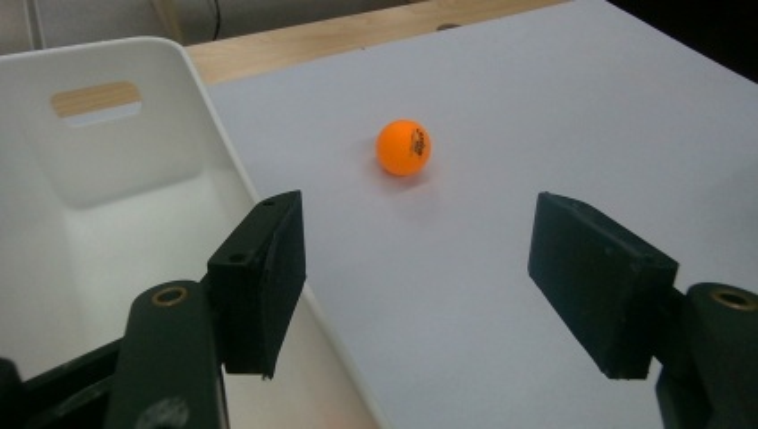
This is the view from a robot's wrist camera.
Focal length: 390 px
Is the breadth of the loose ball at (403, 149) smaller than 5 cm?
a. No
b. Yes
b
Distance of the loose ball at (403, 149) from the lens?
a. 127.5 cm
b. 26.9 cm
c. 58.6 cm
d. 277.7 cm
b
